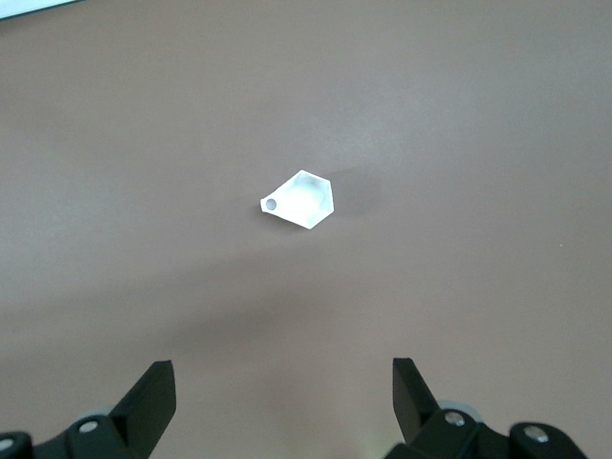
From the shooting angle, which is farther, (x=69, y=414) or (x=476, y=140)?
(x=69, y=414)

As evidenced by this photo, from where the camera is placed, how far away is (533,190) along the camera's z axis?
627 millimetres

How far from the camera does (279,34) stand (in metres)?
0.609

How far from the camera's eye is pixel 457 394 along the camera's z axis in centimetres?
67.5

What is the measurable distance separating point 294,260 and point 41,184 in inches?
18.40

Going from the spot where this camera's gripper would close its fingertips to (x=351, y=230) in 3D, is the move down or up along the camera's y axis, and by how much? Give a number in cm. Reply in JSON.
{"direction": "up", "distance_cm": 6.0}

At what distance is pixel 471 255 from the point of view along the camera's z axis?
64.4cm

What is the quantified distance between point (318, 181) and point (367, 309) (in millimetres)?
244

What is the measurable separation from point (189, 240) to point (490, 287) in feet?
1.760

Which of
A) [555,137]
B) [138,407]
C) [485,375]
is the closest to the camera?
[138,407]

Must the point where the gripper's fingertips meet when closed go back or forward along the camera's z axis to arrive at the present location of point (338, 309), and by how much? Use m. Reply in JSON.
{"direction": "forward", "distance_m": 0.498}

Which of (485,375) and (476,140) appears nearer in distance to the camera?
(476,140)

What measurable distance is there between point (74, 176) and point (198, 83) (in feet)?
0.901

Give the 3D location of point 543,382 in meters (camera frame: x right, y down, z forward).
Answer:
(0.429, 0.277, 0.668)

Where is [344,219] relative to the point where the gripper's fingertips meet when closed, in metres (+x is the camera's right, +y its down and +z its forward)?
(0.074, -0.080, 0.479)

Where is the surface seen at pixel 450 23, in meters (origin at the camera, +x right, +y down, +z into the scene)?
(0.232, -0.339, 0.599)

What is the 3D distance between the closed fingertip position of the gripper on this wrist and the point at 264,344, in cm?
53.4

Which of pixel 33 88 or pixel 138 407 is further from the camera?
pixel 33 88

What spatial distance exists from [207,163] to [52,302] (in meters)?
0.387

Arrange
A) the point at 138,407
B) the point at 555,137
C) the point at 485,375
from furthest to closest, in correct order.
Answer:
the point at 485,375 → the point at 555,137 → the point at 138,407

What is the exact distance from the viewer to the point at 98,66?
2.046ft

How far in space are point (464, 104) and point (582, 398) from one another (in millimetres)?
573

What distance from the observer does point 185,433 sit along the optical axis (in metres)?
0.696

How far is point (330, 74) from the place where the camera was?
61.5 cm

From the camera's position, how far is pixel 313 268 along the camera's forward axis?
2.145ft

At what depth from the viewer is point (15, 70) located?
62.8 centimetres

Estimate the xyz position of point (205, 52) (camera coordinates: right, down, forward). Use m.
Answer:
(-0.173, -0.300, 0.616)
